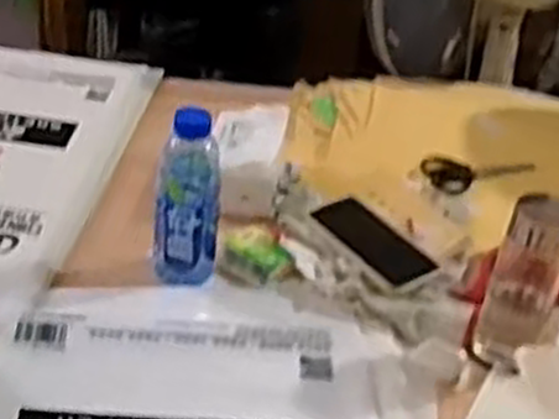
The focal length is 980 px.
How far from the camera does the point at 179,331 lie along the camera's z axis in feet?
3.222

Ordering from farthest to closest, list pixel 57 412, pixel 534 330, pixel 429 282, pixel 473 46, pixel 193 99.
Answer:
pixel 473 46 > pixel 193 99 > pixel 429 282 > pixel 534 330 > pixel 57 412

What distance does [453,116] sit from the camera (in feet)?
4.432

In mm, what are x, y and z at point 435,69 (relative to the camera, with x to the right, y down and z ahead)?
(233, -210, 1527)

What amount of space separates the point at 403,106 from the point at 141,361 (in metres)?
0.584

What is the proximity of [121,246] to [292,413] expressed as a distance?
29.6cm

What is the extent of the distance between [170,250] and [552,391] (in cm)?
39.8

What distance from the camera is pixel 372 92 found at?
4.580 ft

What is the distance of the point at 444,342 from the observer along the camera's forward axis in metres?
1.010

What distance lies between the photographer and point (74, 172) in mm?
1169

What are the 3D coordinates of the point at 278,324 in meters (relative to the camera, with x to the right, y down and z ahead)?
(-0.001, 0.118, 1.009)

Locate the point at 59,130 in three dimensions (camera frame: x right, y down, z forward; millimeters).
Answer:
(-281, -102, 1246)

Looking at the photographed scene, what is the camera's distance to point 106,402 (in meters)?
0.901

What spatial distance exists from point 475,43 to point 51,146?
67.2 cm

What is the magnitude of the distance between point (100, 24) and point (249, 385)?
2.007 meters

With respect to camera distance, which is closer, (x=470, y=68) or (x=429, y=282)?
(x=429, y=282)

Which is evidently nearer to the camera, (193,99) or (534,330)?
(534,330)

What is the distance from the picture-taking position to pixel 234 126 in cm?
121.3

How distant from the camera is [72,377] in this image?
917mm

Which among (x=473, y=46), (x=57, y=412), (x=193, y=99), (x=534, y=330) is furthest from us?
(x=473, y=46)

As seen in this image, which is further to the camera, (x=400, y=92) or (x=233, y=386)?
(x=400, y=92)

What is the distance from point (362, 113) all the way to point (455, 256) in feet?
0.980

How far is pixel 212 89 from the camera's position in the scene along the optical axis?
139.7 centimetres
